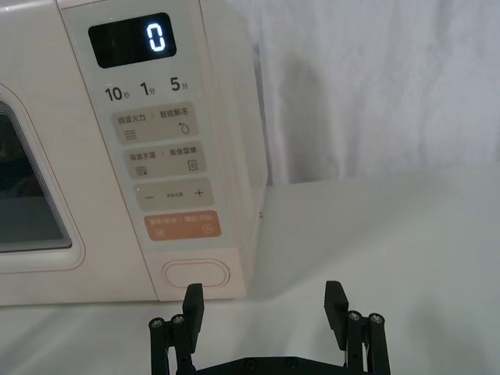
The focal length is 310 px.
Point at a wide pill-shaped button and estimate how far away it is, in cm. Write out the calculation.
Position in the image: (195, 275)
Edges: (162, 273), (229, 273)
Size in pixels = 229 - 162 = 67 px
Actual size ≈ 5.6 cm
Depth = focal length · actual size / size in pixels = 310 · 5.6 / 67 = 25.9 cm
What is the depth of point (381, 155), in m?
0.537
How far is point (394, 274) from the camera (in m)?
0.280
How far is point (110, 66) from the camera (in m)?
0.191
